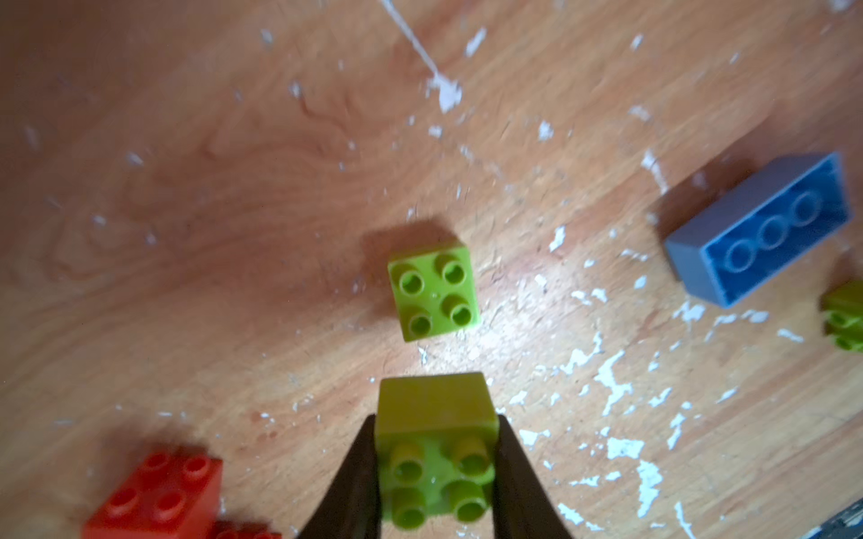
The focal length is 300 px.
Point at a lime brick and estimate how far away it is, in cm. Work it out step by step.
Position in the image: (436, 423)
Edge pixels: (377, 455), (494, 447)
Size in pixels = sqrt((494 - 377)**2 + (455 - 447)**2) = 117 px
Real size ~ 3.1 cm
Distance = focal length * real size / size in pixels = 300 * 3.1 / 117 = 7.9 cm
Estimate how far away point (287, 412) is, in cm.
14.0
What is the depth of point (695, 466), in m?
0.178
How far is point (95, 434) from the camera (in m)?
0.132
